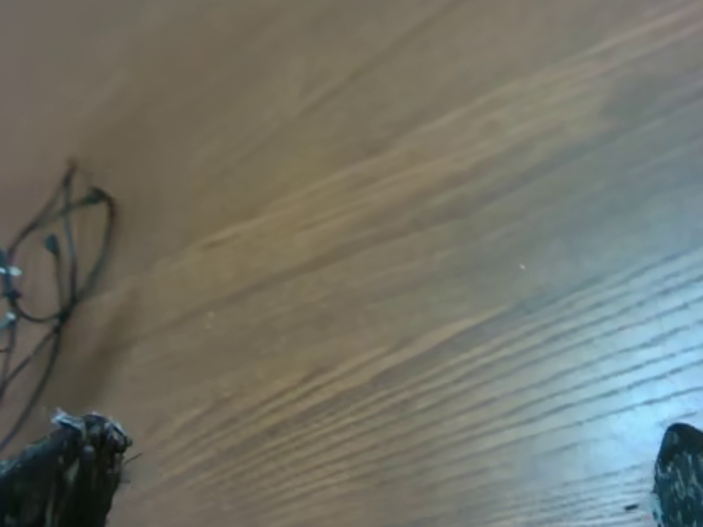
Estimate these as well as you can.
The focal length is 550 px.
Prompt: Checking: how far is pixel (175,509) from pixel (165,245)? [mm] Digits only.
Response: 262

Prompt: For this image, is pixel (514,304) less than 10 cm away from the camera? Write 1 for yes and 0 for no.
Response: 0

